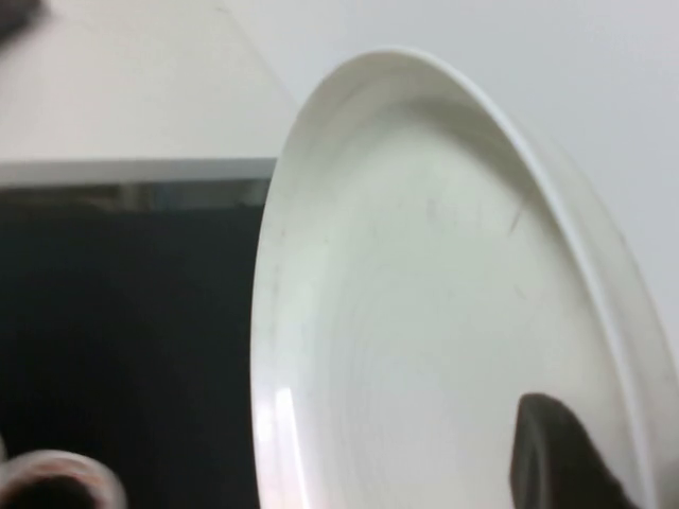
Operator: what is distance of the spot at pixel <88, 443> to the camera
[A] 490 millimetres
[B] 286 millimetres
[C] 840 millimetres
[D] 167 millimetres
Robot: [A] 490 millimetres
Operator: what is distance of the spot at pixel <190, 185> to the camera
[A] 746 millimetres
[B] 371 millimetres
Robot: [A] 746 millimetres
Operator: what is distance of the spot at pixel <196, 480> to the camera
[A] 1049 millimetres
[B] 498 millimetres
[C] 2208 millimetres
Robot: [B] 498 millimetres
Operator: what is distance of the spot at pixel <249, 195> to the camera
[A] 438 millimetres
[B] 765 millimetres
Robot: [B] 765 millimetres
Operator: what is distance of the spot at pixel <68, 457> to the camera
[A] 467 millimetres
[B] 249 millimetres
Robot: [A] 467 millimetres
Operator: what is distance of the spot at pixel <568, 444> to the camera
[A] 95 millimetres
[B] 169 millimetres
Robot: [A] 95 millimetres
